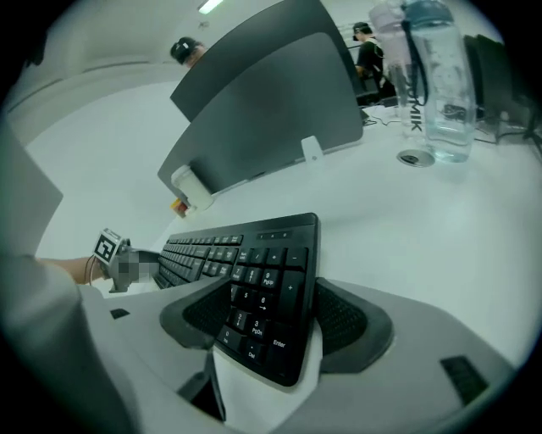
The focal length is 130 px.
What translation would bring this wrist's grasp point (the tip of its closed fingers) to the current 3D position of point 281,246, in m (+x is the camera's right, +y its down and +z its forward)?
(0.014, -0.026, 0.003)

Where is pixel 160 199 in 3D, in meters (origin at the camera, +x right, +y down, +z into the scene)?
(-0.709, -0.098, 0.645)

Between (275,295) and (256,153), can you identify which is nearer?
(275,295)

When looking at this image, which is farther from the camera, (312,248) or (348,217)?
(348,217)

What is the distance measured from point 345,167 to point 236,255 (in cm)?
23.1

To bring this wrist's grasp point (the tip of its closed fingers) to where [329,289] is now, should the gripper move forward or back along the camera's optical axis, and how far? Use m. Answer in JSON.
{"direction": "back", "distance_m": 0.028}

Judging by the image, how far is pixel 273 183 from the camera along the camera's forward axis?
0.305 m

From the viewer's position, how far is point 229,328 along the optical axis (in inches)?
3.62

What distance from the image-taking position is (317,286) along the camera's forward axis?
0.092 meters

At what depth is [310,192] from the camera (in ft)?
0.689

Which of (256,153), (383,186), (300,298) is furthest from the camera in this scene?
(256,153)

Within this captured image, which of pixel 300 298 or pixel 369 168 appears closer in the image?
pixel 300 298

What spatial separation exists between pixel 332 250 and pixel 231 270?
0.106 meters

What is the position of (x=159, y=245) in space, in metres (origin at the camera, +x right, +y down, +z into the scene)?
(-0.578, 0.153, 0.513)

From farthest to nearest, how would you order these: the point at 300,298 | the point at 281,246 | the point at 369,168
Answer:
the point at 369,168, the point at 281,246, the point at 300,298

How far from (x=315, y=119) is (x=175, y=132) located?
86.0cm

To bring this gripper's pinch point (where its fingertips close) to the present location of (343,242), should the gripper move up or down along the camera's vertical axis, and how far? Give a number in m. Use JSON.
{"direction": "up", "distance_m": 0.025}

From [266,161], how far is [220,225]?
0.685ft

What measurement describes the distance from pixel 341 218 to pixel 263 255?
0.103 m

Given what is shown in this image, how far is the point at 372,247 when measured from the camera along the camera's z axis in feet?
0.338

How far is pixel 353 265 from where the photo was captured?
10.3cm

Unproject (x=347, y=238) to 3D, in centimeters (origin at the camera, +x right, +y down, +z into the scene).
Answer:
(7.9, 2.5, 12.4)

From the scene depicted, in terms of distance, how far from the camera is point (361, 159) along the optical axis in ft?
0.660

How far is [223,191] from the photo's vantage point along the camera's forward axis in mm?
504

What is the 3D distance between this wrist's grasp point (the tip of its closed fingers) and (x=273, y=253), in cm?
2.2

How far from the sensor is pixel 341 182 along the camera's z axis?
18.7cm

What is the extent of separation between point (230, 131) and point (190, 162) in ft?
0.716
